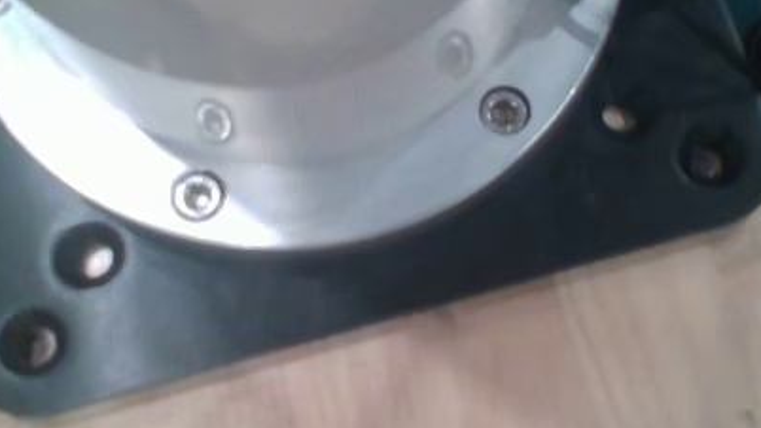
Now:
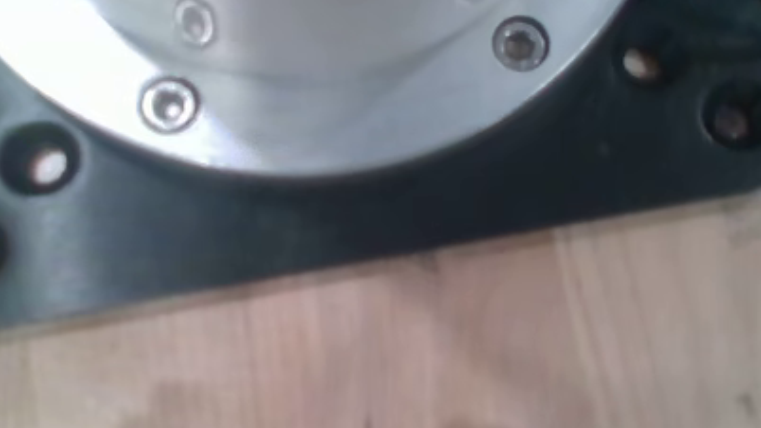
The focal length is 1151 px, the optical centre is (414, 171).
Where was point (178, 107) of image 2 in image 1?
[206, 196]
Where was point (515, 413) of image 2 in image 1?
out of view
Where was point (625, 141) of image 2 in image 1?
[611, 188]
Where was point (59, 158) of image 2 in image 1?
[106, 252]
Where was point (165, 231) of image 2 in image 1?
[204, 309]
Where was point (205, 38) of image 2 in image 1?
[224, 134]
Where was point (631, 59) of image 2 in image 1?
[609, 114]
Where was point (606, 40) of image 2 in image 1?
[584, 99]
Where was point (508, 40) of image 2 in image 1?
[493, 109]
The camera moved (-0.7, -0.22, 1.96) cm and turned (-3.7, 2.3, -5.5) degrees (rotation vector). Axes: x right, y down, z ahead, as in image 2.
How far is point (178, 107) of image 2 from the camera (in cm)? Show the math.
Match in image 1: (206, 196)
Lens distortion: small
Corrected for the turn = (206, 196) rotated by (3.7, -2.3, 5.5) degrees = (160, 99)
Shift in x = 160 - 178 = -18 px
Pixels from centre = 160 - 414 = -254 px
Depth = (focal length * move right - pixels from centre * move ahead) / shift = (1151 * (-0.7) - (-254) * 1.96) / (-18) = (-805.7 - (-497.84)) / (-18) = -307.86 / (-18) = 17.1 cm
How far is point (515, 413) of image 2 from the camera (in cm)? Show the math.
Match in image 1: out of view, so can't triangulate
Depth ≈ 18.1 cm
